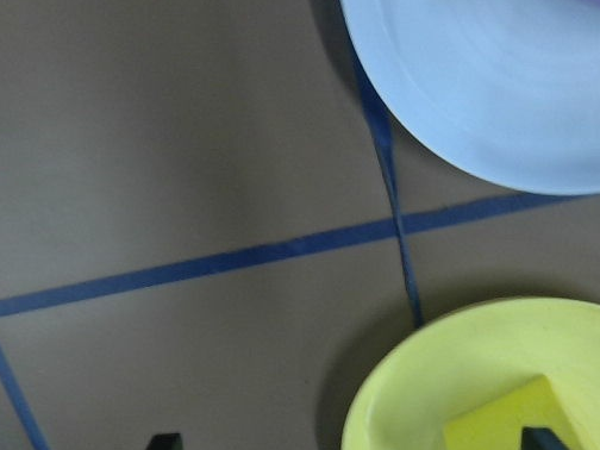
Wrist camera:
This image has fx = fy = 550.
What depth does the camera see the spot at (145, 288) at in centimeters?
approximately 30.0 cm
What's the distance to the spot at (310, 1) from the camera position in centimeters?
approximately 24.5 cm
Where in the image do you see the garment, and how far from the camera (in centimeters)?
I can't tell, because I don't see any garment.
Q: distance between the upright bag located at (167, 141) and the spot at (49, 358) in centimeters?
I don't see the upright bag anywhere in the frame.
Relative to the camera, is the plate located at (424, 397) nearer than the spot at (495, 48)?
no
